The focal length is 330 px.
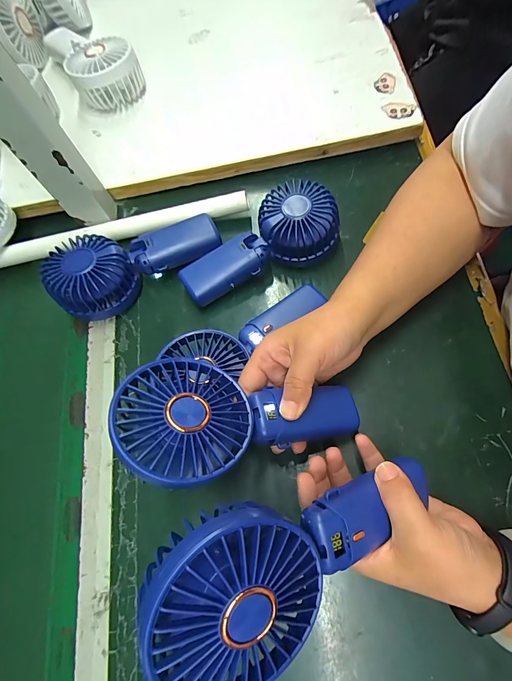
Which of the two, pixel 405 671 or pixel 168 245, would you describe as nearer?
pixel 405 671

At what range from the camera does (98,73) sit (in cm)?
48.4

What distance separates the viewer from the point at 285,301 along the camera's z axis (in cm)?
34.4

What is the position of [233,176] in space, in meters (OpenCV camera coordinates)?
(-0.019, -0.193, 0.459)

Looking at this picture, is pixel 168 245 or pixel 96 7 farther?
pixel 96 7

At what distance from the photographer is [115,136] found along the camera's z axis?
526 millimetres

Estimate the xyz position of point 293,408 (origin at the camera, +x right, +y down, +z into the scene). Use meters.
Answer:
(0.031, 0.054, 0.240)

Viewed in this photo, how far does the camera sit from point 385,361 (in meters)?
0.320

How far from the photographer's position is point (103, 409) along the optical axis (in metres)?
0.359

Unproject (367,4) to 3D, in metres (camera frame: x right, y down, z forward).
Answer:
(0.170, -0.464, 0.539)

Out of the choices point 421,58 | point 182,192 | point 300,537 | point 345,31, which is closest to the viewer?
point 300,537

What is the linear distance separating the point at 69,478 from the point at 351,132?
19.45 inches

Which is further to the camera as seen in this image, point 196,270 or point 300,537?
point 196,270

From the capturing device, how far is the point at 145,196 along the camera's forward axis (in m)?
0.475

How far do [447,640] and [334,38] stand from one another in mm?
718

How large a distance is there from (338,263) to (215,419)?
247mm

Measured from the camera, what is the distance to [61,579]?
0.293 m

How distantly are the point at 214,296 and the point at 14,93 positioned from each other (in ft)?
0.693

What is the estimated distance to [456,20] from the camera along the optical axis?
677mm

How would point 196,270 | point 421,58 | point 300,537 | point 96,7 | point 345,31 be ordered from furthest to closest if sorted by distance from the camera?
point 421,58, point 96,7, point 345,31, point 196,270, point 300,537

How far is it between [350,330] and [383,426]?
0.346ft

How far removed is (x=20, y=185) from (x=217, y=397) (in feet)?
1.385

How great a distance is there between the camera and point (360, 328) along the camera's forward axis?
27.1cm
